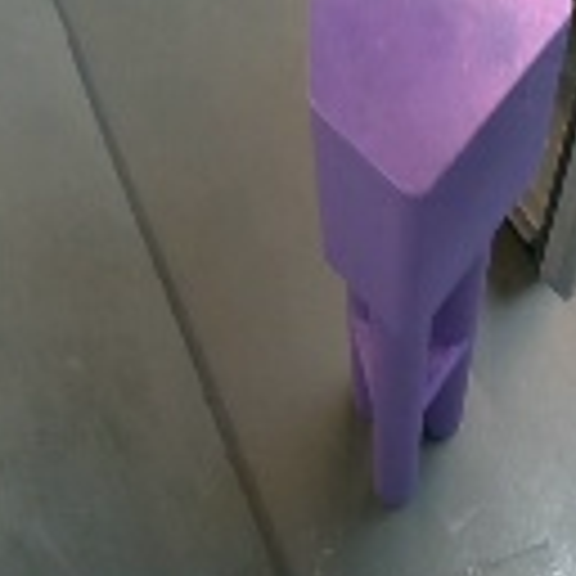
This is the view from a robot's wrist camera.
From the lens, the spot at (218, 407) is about 27.6 cm away.
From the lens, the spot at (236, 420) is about 27.3 cm away.
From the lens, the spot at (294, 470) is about 26.3 cm away.
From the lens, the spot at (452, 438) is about 25.9 cm away.
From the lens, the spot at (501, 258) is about 28.6 cm away.
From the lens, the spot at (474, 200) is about 14.0 cm away.
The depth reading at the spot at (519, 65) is 13.0 cm.
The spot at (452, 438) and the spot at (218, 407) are 8.9 cm apart.
